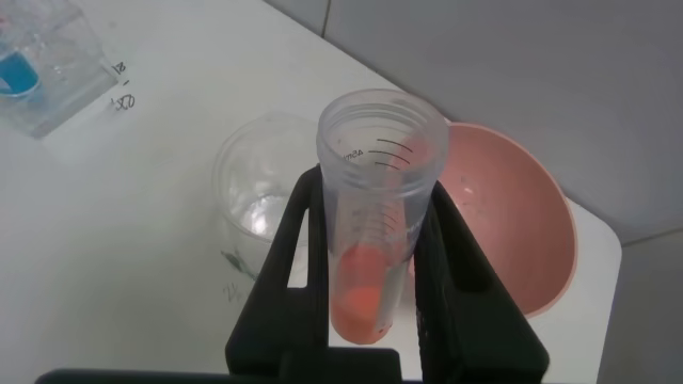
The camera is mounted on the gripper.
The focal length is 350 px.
Of the surface at (x=96, y=63) and the surface at (x=471, y=246), the more remote from the camera is the surface at (x=96, y=63).
Relative to the camera, the surface at (x=538, y=271) sits at a depth of 26.2 centimetres.
The 3D distance between the surface at (x=96, y=63) and the surface at (x=586, y=190) comes to 47.2 centimetres.
The distance from the camera to the surface at (x=95, y=260) is 24.8 centimetres.
The estimated distance from the surface at (x=95, y=260) to the surface at (x=471, y=246) is 26.7 centimetres.
The surface at (x=586, y=190) and the surface at (x=354, y=236) differ in depth, and the closer of them is the surface at (x=354, y=236).
The range from the camera to the surface at (x=636, y=68) is 24.9 centimetres.
